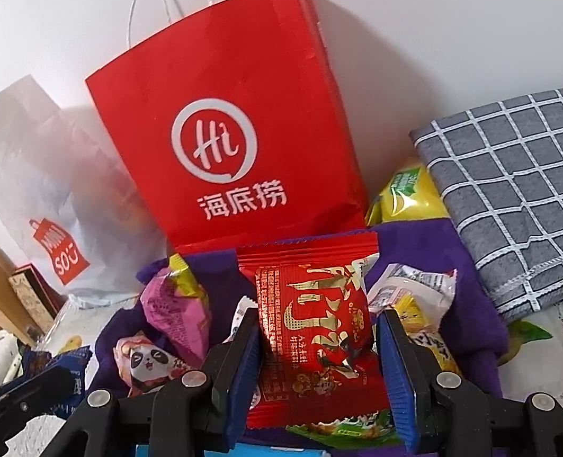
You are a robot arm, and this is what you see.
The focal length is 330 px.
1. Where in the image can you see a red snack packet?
(315, 330)
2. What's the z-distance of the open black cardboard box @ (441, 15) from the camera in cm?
no open black cardboard box in this image
